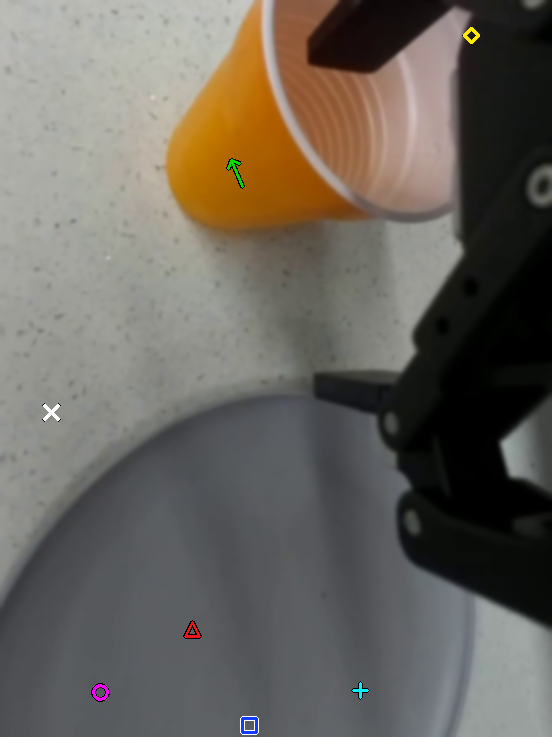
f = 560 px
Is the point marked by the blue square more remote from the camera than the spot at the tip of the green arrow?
Yes

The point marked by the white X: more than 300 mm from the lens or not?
No

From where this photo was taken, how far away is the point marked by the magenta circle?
242 mm

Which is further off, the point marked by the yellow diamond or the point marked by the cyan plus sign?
The point marked by the cyan plus sign

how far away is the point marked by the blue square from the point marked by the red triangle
60 mm

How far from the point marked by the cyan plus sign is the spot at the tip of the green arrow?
280 mm

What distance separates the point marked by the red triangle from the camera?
262 mm

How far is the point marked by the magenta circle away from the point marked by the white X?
117 mm

